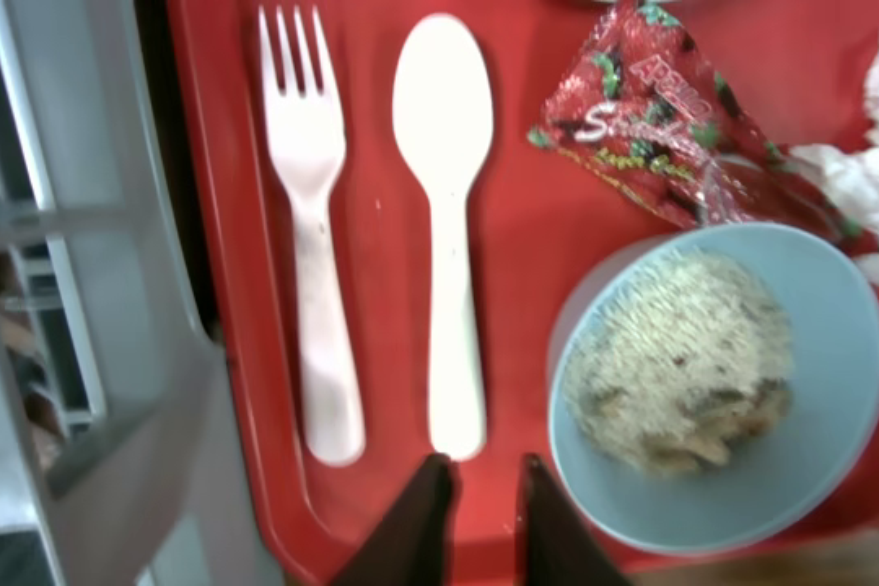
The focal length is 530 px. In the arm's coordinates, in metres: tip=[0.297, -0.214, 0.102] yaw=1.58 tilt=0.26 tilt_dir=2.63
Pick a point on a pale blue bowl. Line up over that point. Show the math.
Pale blue bowl: at (705, 513)
Spot straight below the gripper: (447, 322)
Offset right in the image: about 0.095 m
Offset up in the image: about -0.071 m
Image right, in the arm's axes = (cos(yaw), sin(yaw)) = (cos(1.58), sin(1.58)) = (-0.009, 1.000)
Image up, in the arm's axes = (-sin(yaw), cos(yaw)) = (-1.000, -0.009)
Move = offset right * image right + offset up * image up = 0.095 * (-0.009, 1.000) + (-0.071) * (-1.000, -0.009) = (0.070, 0.096) m
New position = tip + move = (0.297, -0.214) + (0.070, 0.096) = (0.367, -0.118) m
Length of the move = sqrt(0.070^2 + 0.096^2) = 0.119 m
Lined up to begin with (within 0.02 m)? 0.119 >= 0.02, so no
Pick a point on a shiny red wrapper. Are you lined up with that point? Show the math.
Shiny red wrapper: at (643, 116)
Spot straight below the gripper: (447, 322)
Offset right in the image: about 0.068 m
Offset up in the image: about 0.073 m
Image right, in the arm's axes = (cos(yaw), sin(yaw)) = (cos(1.58), sin(1.58)) = (-0.009, 1.000)
Image up, in the arm's axes = (-sin(yaw), cos(yaw)) = (-1.000, -0.009)
Move = offset right * image right + offset up * image up = 0.068 * (-0.009, 1.000) + 0.073 * (-1.000, -0.009) = (-0.074, 0.067) m
New position = tip + move = (0.297, -0.214) + (-0.074, 0.067) = (0.223, -0.147) m
Length of the move = sqrt((-0.074)^2 + 0.067^2) = 0.100 m
Lined up (within 0.02 m)? 0.100 >= 0.02, so no
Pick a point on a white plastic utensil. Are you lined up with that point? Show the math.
White plastic utensil: at (303, 113)
Spot straight below the gripper: (447, 322)
Offset right in the image: about -0.047 m
Offset up in the image: about 0.072 m
Image right, in the arm's axes = (cos(yaw), sin(yaw)) = (cos(1.58), sin(1.58)) = (-0.009, 1.000)
Image up, in the arm's axes = (-sin(yaw), cos(yaw)) = (-1.000, -0.009)
Move = offset right * image right + offset up * image up = -0.047 * (-0.009, 1.000) + 0.072 * (-1.000, -0.009) = (-0.072, -0.048) m
New position = tip + move = (0.297, -0.214) + (-0.072, -0.048) = (0.225, -0.262) m
Length of the move = sqrt((-0.072)^2 + (-0.048)^2) = 0.087 m
Lined up (within 0.02 m)? 0.087 >= 0.02, so no
